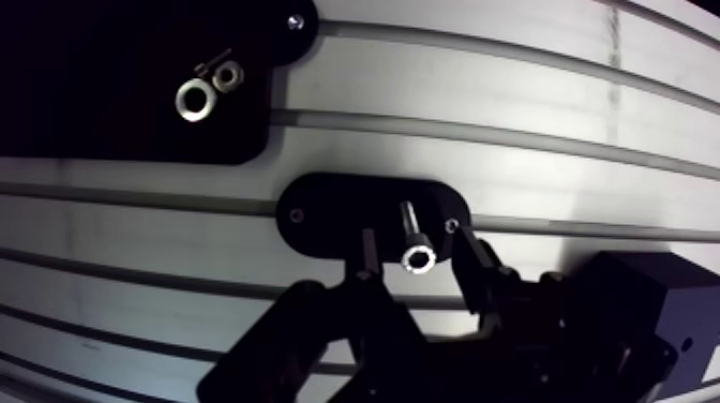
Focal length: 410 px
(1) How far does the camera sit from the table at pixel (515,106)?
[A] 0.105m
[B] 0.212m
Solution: B
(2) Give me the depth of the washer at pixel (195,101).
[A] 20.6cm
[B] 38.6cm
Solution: A
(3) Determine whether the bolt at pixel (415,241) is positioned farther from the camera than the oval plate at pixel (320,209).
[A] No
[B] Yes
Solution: A
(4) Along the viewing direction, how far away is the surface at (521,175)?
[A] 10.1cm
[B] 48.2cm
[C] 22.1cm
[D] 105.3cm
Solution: C
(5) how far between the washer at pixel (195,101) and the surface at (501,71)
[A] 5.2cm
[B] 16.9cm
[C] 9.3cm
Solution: B
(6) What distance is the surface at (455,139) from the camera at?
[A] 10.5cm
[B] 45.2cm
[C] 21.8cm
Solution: C
